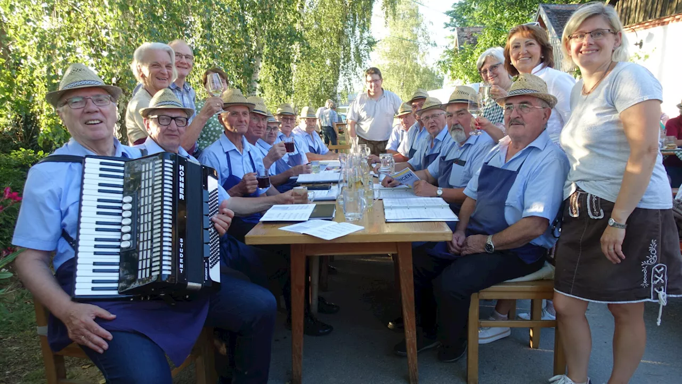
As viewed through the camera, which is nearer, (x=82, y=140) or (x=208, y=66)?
(x=82, y=140)

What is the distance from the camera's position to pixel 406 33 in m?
31.9

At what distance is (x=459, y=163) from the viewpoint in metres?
3.53

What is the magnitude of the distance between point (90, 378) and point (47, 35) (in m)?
3.78

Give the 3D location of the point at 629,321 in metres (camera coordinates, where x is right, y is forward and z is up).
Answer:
(1.38, 2.10, -0.62)

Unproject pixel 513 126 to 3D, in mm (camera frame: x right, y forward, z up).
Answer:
(996, 2525, 376)

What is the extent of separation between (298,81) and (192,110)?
12.2m

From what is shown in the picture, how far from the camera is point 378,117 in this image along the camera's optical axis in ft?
23.8

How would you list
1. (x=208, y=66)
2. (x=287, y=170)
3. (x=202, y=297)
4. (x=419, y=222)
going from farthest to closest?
(x=208, y=66)
(x=287, y=170)
(x=419, y=222)
(x=202, y=297)

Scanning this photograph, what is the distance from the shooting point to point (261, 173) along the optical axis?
158 inches

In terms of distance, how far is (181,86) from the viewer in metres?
3.97

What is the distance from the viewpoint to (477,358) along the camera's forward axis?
2.50m

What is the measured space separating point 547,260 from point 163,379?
7.89 ft

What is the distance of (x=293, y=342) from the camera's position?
8.30 ft

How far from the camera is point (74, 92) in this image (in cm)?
200

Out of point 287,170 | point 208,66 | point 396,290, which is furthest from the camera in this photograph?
point 208,66

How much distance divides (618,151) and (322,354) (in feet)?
6.87

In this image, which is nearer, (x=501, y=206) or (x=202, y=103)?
(x=501, y=206)

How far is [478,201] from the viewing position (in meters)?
2.75

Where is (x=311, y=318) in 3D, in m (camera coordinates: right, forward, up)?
(-0.22, 3.22, -0.93)

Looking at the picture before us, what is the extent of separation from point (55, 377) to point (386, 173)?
119 inches

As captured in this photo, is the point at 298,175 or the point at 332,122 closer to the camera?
the point at 298,175

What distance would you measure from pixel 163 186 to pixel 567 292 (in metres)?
1.96
